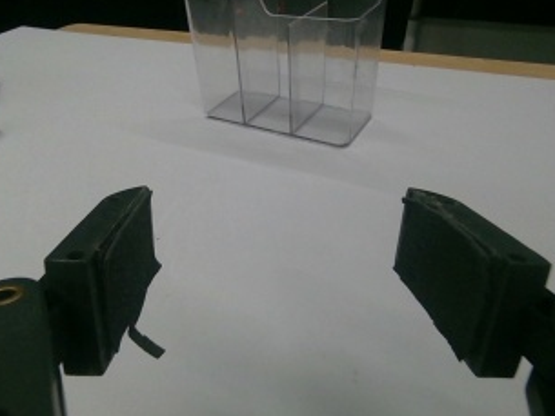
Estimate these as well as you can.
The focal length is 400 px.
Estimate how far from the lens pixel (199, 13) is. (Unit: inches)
Approximately 11 in
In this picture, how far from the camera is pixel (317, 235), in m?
Approximately 0.22 m
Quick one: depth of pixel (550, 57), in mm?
Approximately 1408 mm
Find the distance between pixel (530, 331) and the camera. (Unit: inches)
Approximately 3 in
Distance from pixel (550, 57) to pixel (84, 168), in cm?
Approximately 162 cm
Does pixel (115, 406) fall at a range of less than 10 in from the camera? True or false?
True
